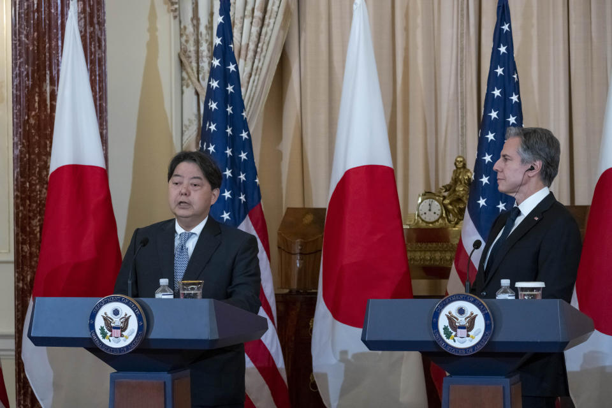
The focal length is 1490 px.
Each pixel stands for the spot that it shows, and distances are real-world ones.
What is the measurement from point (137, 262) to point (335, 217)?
93.9 inches

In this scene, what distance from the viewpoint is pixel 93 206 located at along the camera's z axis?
7797 mm

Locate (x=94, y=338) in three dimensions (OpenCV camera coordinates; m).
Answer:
(-0.59, 0.37, 4.17)

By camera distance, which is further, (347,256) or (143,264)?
(347,256)

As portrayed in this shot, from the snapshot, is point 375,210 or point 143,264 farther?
point 375,210

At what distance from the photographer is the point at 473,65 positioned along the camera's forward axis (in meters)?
10.3

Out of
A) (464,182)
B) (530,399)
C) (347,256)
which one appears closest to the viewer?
(530,399)

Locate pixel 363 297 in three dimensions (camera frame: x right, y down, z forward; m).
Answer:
(0.28, 0.45, 7.26)

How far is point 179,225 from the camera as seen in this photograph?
5.52 m

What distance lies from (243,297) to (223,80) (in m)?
3.43

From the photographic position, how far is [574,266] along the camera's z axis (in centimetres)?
516

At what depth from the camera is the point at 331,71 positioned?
10.7 metres

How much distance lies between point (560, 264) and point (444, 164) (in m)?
5.16

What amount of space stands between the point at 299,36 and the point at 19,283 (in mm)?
3270

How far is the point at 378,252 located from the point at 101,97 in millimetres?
2355

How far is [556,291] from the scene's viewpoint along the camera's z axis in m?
5.09

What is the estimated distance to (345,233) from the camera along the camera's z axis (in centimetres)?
744

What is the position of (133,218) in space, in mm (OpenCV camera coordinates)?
(-1153, 96, 9992)

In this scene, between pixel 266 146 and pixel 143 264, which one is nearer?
pixel 143 264

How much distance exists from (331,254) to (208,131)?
1126mm

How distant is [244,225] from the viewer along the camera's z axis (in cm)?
808

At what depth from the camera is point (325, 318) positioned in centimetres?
753

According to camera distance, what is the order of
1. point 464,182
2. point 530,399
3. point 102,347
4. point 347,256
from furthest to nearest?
point 464,182
point 347,256
point 530,399
point 102,347
